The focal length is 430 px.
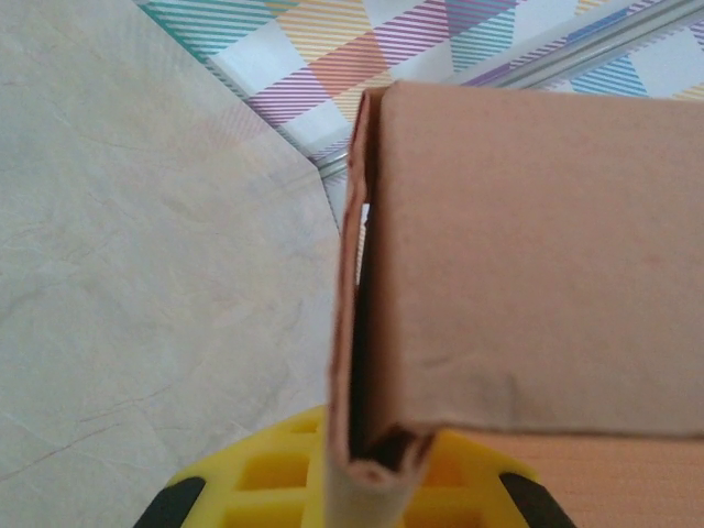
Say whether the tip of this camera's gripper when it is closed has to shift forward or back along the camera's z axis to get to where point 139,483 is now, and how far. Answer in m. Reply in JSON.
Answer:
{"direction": "forward", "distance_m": 0.095}

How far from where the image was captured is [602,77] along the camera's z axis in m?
0.67

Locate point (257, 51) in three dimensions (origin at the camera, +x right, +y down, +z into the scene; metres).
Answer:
(-0.097, -0.237, 0.475)

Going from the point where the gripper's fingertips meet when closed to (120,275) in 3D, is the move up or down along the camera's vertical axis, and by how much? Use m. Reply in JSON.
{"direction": "up", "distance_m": 0.030}

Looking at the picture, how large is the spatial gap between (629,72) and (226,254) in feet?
2.20

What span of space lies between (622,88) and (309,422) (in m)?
0.79

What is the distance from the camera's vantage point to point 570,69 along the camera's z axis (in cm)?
68.0

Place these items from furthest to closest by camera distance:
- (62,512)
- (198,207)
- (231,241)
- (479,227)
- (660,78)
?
(660,78) → (231,241) → (198,207) → (62,512) → (479,227)

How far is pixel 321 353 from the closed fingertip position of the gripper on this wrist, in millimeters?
355

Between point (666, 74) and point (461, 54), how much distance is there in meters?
0.30

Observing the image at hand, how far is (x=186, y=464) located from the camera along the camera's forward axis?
217 mm

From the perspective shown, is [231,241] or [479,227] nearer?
[479,227]

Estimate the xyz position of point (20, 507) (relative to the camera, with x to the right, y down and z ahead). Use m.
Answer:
(-0.109, 0.081, 0.143)

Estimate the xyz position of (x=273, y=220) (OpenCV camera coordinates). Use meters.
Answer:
(-0.076, -0.047, 0.454)

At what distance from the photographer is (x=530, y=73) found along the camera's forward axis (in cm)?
68.4

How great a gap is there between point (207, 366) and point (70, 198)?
11.9 centimetres

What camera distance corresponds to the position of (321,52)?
51.3 cm

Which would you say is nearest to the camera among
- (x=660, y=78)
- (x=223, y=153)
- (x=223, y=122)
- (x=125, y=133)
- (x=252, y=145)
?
(x=125, y=133)

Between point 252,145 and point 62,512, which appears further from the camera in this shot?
point 252,145

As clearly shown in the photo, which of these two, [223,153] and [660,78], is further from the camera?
[660,78]

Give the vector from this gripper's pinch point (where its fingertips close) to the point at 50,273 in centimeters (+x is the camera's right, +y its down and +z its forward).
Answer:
(-12.8, -3.2, 9.2)

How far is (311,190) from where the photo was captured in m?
0.64

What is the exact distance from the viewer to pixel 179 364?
0.24m

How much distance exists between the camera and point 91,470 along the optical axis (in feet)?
0.56

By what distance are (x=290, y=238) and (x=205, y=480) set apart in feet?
1.40

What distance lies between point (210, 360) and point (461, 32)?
52.8 centimetres

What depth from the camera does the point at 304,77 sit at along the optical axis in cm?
54.5
